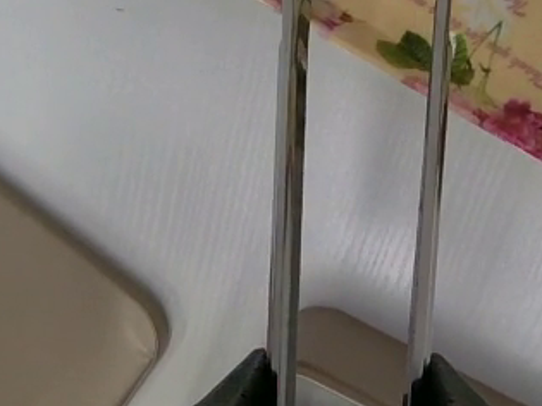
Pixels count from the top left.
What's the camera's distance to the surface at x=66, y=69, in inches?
Roughly 11 inches.

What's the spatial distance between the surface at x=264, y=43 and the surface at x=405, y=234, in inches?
Roughly 4 inches.

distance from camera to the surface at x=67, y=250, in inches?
Roughly 12 inches.

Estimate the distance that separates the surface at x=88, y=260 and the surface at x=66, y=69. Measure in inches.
Roughly 3 inches.

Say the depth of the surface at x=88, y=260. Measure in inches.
Roughly 12 inches.

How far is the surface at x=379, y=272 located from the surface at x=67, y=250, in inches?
Roughly 5 inches.

